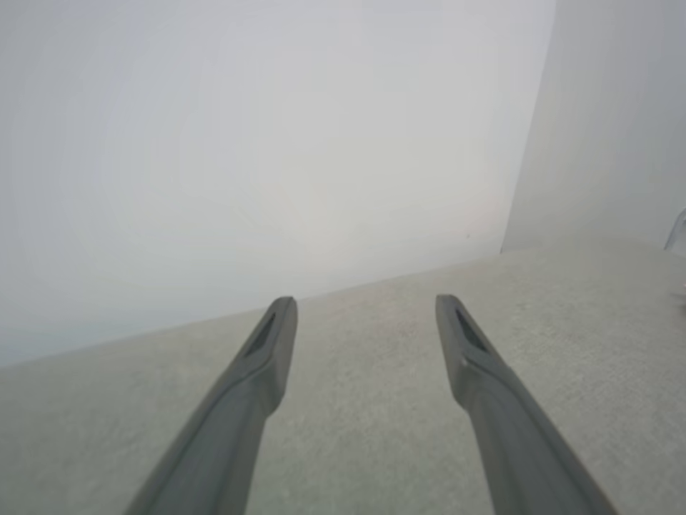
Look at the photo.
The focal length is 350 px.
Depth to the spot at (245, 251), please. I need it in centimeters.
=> It's roughly 47.5 cm from the lens.
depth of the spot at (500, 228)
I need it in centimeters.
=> It's 66.6 cm away.
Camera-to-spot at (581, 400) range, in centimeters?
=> 20.1 cm, roughly.
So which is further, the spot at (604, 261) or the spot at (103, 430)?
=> It would be the spot at (604, 261).
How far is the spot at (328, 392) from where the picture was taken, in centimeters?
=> About 21.9 cm.
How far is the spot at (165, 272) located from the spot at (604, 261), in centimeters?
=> About 50.9 cm, straight-line.
